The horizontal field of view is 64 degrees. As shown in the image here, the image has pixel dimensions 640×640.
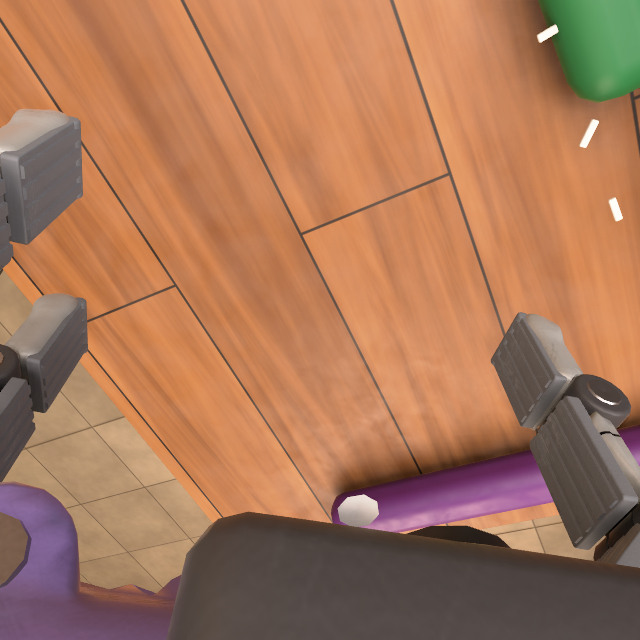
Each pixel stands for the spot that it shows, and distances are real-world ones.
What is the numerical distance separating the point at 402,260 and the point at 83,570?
89.37 inches

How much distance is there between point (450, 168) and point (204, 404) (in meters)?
0.34

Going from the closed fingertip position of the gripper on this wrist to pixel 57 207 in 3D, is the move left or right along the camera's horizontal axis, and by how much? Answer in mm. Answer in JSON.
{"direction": "left", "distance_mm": 58}

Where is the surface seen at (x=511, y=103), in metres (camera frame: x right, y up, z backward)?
(0.137, 0.155, -0.364)

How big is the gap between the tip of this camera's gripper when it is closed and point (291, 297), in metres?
0.31

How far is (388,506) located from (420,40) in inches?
17.06

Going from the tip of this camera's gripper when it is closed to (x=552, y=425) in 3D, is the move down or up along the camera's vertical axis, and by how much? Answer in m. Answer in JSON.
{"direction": "down", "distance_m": 0.034}

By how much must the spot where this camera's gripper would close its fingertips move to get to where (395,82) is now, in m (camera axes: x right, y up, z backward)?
(0.058, 0.162, -0.211)

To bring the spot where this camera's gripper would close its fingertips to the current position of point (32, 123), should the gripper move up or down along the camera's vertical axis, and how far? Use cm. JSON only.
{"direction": "up", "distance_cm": 3.6}

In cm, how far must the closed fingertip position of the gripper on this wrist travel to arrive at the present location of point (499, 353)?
6.5

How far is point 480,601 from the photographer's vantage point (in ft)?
0.08

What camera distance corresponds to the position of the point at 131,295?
0.48 meters

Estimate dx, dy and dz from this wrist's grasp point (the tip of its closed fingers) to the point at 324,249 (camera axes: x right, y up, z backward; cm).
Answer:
(0.8, 5.3, -28.5)

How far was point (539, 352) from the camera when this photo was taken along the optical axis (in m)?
0.14

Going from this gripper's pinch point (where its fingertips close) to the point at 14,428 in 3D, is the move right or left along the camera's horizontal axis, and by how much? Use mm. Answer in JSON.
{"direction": "left", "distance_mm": 69}

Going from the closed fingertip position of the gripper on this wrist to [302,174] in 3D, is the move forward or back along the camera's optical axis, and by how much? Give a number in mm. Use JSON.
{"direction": "forward", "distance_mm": 253}

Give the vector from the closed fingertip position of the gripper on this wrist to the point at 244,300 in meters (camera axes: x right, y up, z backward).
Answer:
(-0.066, 0.010, -0.320)

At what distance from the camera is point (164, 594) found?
0.05 metres

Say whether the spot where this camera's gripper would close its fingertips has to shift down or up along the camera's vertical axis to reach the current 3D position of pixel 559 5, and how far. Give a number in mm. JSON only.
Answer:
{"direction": "up", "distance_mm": 176}

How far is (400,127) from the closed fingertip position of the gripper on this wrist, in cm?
27.2
